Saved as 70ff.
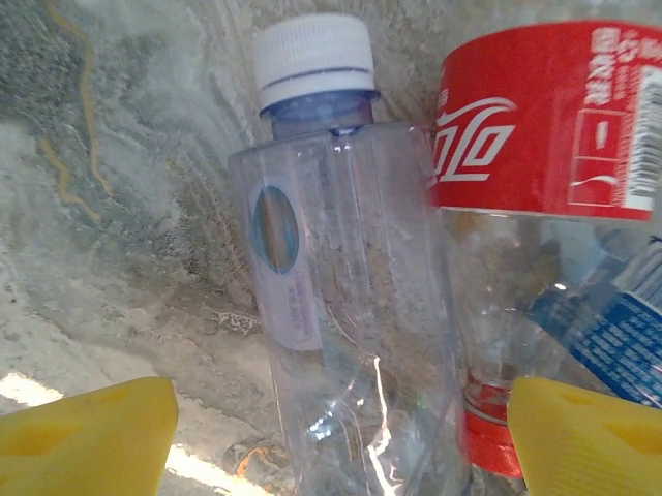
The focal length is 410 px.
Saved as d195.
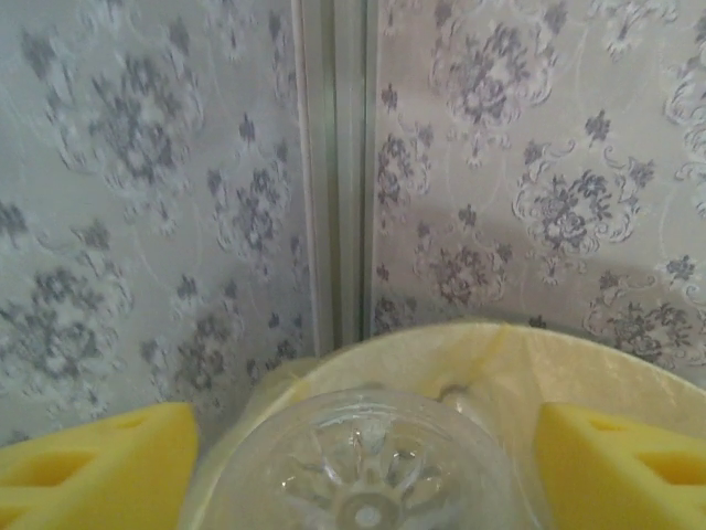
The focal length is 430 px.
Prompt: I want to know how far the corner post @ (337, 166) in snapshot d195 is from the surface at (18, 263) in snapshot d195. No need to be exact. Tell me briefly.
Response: I get 18 centimetres.

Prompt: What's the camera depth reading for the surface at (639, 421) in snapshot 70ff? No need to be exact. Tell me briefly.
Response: 7 centimetres from the camera.

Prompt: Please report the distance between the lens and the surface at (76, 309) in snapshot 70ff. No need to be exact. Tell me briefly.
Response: The depth is 13 centimetres.

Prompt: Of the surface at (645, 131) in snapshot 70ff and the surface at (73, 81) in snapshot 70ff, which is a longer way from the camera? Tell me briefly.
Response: the surface at (73, 81) in snapshot 70ff

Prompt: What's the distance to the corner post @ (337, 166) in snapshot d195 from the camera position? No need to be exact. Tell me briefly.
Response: Somewhere near 28 centimetres.

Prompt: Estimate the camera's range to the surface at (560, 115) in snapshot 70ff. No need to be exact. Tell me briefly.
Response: Depth: 10 centimetres.

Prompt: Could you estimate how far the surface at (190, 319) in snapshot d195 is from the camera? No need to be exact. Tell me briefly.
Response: 23 centimetres.

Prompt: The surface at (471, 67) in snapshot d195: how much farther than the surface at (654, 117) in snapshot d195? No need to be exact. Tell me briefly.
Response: Estimated 3 centimetres.

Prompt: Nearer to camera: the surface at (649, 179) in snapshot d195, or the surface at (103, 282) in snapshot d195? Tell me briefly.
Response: The surface at (103, 282) in snapshot d195 is closer.

